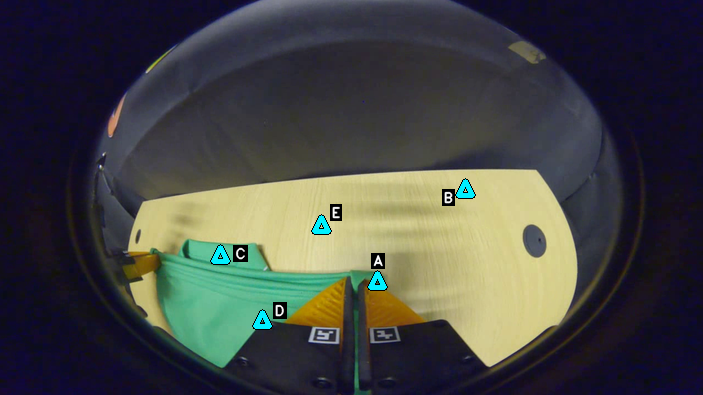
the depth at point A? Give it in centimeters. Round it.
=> Roughly 14 cm.
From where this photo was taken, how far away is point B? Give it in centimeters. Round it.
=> Roughly 21 cm.
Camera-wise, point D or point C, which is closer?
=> Point D.
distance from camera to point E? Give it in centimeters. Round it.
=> Roughly 20 cm.
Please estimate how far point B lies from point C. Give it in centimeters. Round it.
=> Roughly 34 cm.
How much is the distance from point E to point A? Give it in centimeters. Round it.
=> Roughly 9 cm.
